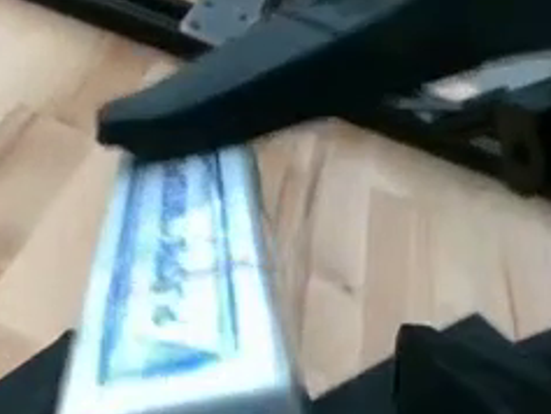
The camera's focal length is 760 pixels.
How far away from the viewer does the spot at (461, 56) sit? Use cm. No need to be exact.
10 cm
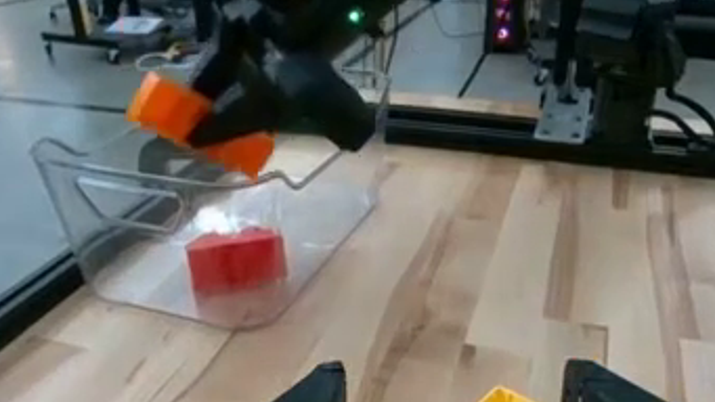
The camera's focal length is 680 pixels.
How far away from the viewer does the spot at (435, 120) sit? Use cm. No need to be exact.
75 cm
